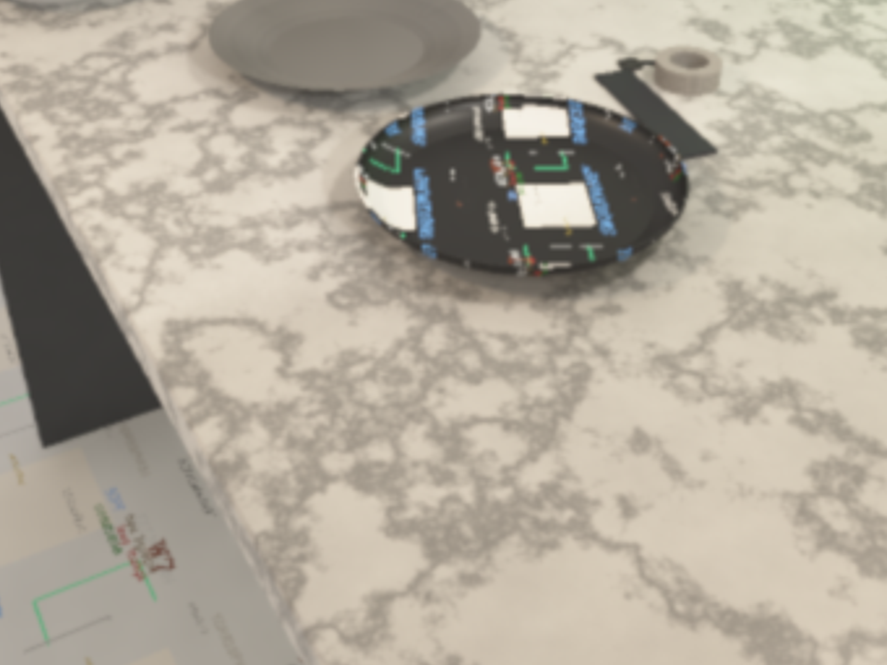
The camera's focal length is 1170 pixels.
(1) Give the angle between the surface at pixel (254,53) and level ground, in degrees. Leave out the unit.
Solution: 21
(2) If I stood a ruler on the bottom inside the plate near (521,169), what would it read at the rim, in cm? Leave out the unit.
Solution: 1.8
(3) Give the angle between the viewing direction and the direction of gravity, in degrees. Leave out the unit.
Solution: 51
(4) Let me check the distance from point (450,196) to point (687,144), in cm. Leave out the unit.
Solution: 19.0
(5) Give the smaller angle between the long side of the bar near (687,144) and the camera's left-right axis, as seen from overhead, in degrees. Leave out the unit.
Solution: 70
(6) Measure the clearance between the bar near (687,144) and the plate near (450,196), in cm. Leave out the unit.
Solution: 2.3
